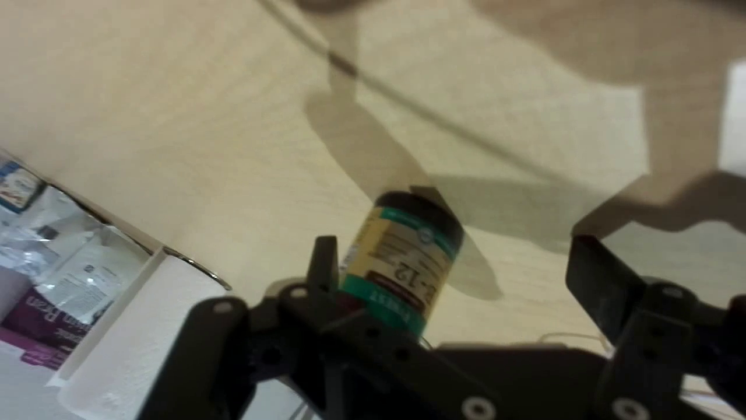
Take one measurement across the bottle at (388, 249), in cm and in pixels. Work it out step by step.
Physical span ≈ 4.3 cm
Opposite edges: (357, 234), (446, 277)
Apparent span = √((446 − 357)² + (277 − 234)²) = 99 px
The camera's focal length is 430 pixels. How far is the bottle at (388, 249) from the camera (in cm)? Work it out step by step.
Distance from the camera = focal length × physical span ÷ apparent span = 430 × 4.3 ÷ 99 = 18.7 cm
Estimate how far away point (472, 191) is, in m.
0.177
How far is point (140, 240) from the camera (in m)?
0.877
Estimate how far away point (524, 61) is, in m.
0.117
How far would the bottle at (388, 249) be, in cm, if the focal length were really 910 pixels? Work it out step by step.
Distance from the camera = focal length × physical span ÷ apparent span = 910 × 4.3 ÷ 99 = 39.5 cm
